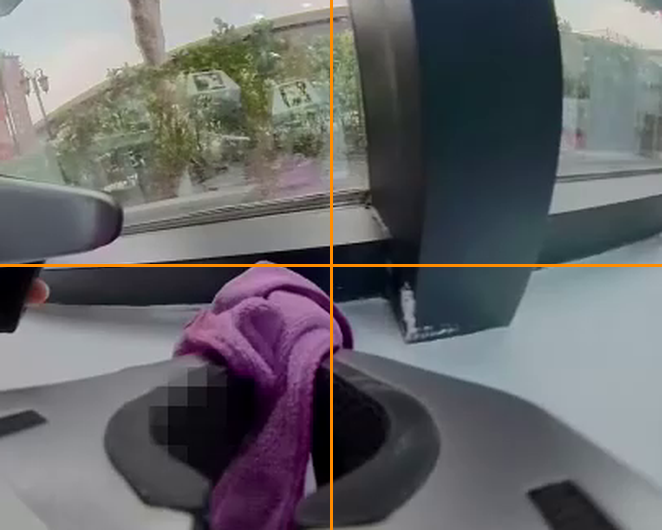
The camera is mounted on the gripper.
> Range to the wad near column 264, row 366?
88 mm
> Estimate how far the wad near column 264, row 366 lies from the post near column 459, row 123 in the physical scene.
122 mm
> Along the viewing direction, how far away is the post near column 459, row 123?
89 mm
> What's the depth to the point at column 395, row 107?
116 mm
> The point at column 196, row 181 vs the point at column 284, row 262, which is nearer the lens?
the point at column 284, row 262
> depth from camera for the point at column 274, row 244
184 mm
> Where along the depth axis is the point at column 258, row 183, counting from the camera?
229 mm
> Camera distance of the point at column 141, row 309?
194 mm
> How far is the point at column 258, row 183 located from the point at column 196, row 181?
70 mm
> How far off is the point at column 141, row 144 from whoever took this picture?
196 mm
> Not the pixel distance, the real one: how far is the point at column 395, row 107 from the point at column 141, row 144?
259 mm
